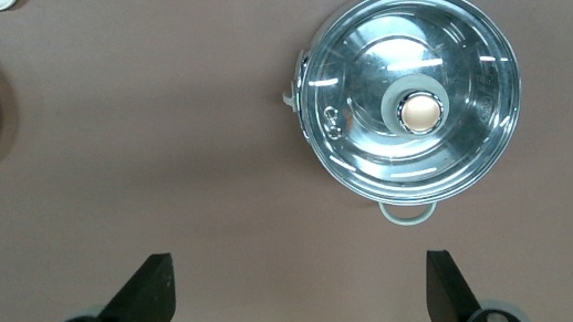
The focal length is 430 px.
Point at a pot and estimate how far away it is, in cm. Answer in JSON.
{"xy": [404, 99], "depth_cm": 41.9}
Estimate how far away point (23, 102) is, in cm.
59.8
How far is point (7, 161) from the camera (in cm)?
61.5
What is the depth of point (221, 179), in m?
0.621
